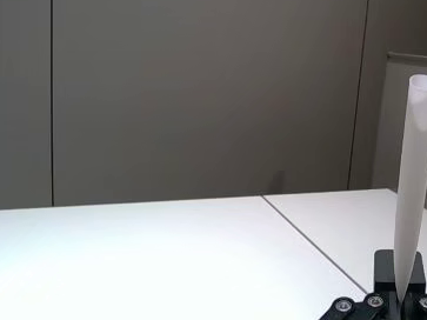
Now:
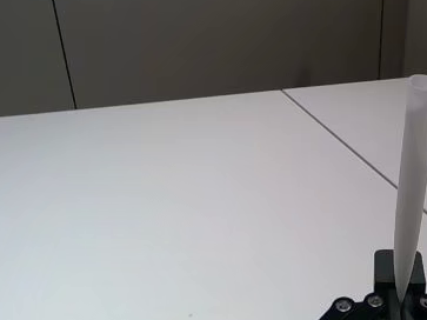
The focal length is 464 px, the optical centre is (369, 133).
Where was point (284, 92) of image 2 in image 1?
[263, 197]
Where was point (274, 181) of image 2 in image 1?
[255, 280]
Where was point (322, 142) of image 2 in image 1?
[298, 247]
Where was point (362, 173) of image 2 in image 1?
[334, 276]
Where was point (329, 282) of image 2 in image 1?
out of view
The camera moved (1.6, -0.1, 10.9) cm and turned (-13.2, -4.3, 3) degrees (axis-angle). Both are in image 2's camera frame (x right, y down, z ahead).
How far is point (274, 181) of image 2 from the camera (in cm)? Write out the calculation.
Match in image 1: (255, 280)
Lens distortion: small
Corrected for the turn = (255, 280) rotated by (13.2, 4.3, -3) degrees = (300, 172)
Shift in x = 300 - 274 = 26 px
Pixels from centre = 300 - 369 = -69 px
Depth = (focal length × move right - pixels from centre × move ahead) / shift = (464 × 1.6 - (-69) × 10.9) / 26 = (742.4 - (-752.1)) / 26 = 1494.5 / 26 = 57.5 cm
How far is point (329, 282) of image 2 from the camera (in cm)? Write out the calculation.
Match in image 1: out of view, so can't triangulate
Depth ≈ 41.2 cm
